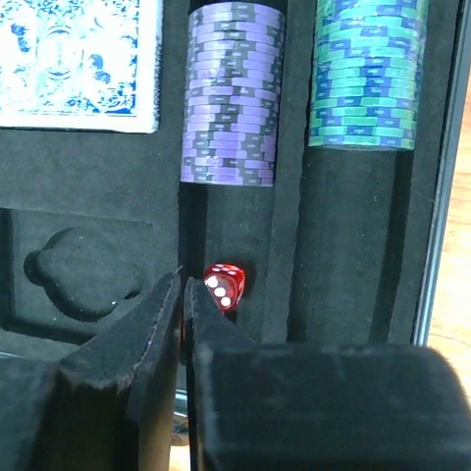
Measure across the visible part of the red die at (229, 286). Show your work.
True span ≈ 2.1 cm
Opposite edges: (217, 263), (238, 302)
Span in pixels = √((238 − 217)² + (302 − 263)²) = 44 px
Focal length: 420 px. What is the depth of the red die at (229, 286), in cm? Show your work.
Distance from the camera = focal length × true span / span in pixels = 420 × 2.1 / 44 = 20.0 cm
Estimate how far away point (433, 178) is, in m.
0.16
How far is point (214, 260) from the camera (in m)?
0.21
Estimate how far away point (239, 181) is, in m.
0.17
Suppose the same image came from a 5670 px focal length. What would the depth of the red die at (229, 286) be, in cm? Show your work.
Distance from the camera = focal length × true span / span in pixels = 5670 × 2.1 / 44 = 270.6 cm
